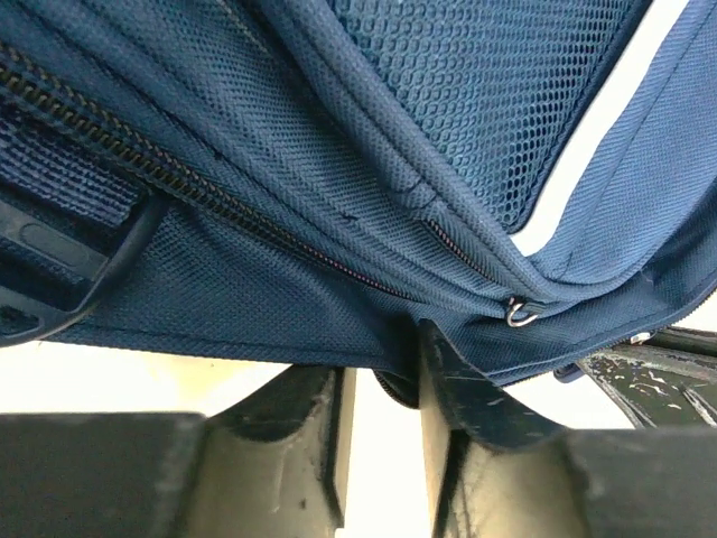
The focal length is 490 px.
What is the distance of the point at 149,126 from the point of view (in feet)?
0.256

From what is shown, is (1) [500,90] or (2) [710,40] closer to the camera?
(1) [500,90]

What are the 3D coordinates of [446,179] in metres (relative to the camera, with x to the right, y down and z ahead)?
(0.016, -0.016, 0.088)

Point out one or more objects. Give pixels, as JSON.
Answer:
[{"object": "small metal ring", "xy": [519, 314]}]

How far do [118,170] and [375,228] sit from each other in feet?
0.154

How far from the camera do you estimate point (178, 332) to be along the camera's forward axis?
9.9cm

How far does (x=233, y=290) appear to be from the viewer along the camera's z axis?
10.1cm

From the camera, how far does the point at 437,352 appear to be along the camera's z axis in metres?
0.107

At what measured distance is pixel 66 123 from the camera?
0.073m

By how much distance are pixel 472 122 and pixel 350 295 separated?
0.046 meters

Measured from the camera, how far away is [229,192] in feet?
0.284

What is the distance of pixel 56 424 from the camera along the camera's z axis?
34 millimetres

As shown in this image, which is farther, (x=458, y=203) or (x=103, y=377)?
(x=103, y=377)

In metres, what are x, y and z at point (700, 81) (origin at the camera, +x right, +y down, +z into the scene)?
(0.088, -0.048, 0.119)

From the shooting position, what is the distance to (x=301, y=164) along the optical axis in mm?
86

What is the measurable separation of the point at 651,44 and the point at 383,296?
0.270 feet

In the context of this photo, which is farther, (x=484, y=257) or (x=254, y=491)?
(x=484, y=257)

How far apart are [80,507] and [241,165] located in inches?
2.41
